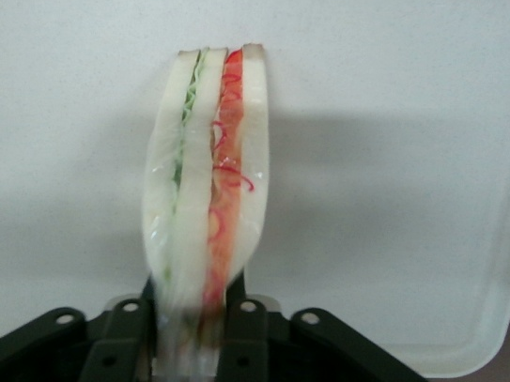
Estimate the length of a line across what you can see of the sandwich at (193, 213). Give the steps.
True size ≈ 4.4 cm
Edges: (142, 213), (265, 213)
Apparent size = 265 − 142 = 123 px
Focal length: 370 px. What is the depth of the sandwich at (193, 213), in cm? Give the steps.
Distance from the camera = focal length × true size / apparent size = 370 × 4.4 / 123 = 13.2 cm
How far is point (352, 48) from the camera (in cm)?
20.0
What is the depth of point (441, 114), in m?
0.211
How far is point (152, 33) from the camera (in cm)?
19.6
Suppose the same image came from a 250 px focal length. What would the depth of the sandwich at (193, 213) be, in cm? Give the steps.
Distance from the camera = focal length × true size / apparent size = 250 × 4.4 / 123 = 8.9 cm
